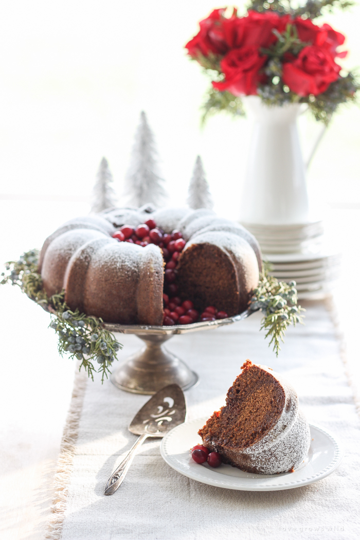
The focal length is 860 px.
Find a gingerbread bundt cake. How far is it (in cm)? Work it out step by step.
Position in the image: (142, 265)
Endpoints: (39, 267), (261, 262)
Apparent size = √((261 − 39)² + (267 − 262)²) = 222 px
Real size ≈ 25.3 cm
Distance = focal length × real size / apparent size = 860 × 25.3 / 222 = 98.0 cm
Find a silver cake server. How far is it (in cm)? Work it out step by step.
Position in the image: (151, 427)
Endpoints: (104, 492), (179, 387)
Apparent size = √((179 − 104)² + (492 − 387)²) = 129 px
Real size ≈ 14.0 cm
Distance = focal length × real size / apparent size = 860 × 14.0 / 129 = 93.3 cm
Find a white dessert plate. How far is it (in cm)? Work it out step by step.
Position in the image: (249, 481)
Endpoints: (162, 455), (337, 466)
Apparent size = √((337 − 162)² + (466 − 455)²) = 175 px
Real size ≈ 16.6 cm
Distance = focal length × real size / apparent size = 860 × 16.6 / 175 = 81.6 cm
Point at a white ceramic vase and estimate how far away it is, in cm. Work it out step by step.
Position in the image: (274, 168)
Endpoints: (273, 106), (275, 224)
Apparent size = √((275 − 273)² + (224 − 106)²) = 118 px
Real size ≈ 17.2 cm
Distance = focal length × real size / apparent size = 860 × 17.2 / 118 = 125.4 cm
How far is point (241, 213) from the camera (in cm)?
129.4
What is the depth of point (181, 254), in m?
0.99
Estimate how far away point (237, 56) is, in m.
1.16
